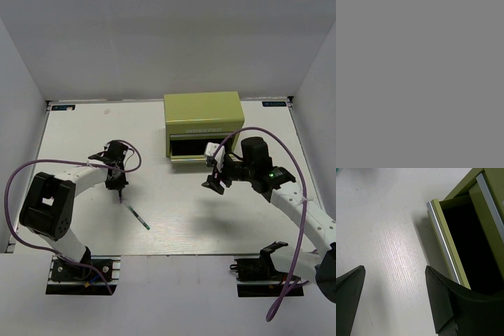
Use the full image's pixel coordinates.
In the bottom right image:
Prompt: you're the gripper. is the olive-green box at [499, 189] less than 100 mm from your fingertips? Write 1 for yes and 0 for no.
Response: 0

